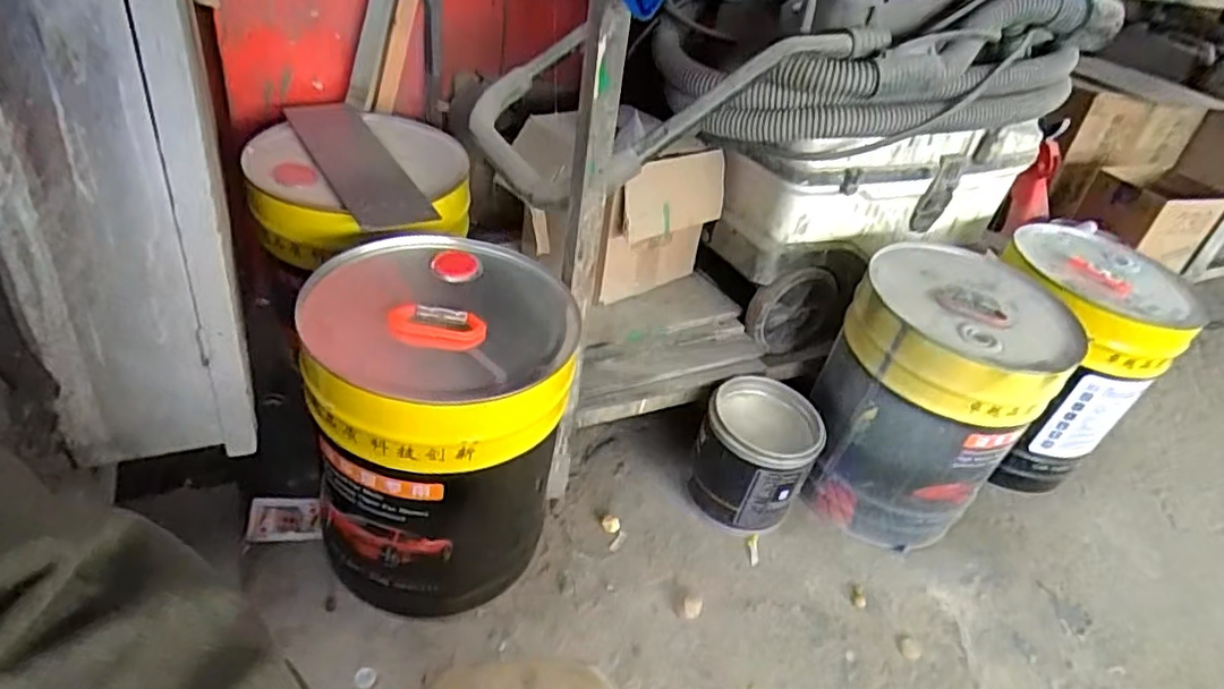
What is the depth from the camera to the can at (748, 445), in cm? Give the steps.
Edges: (784, 383), (714, 522)
Actual size across the line of sight ≈ 21.4 cm
Size in pixels = √((784 − 714)² + (522 − 383)²) = 156 px
Focal length ≈ 700 px
Depth = focal length × actual size ÷ size in pixels = 700 × 21.4 ÷ 156 = 96.0 cm
